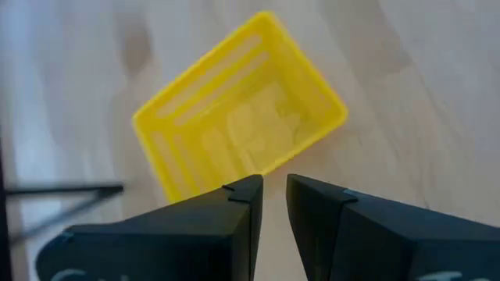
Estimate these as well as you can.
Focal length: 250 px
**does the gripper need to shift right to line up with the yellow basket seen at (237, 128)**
no

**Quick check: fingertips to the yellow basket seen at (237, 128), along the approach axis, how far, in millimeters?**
About 166 mm along the axis.

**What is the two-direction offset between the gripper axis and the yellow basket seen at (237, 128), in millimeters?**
The gripper should go 26 mm to the left and 23 mm down.

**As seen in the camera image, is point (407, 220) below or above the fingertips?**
In the camera image, point (407, 220) is below the fingertips.

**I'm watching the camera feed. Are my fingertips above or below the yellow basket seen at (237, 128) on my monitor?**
In the picture, the fingertips are below the yellow basket seen at (237, 128).

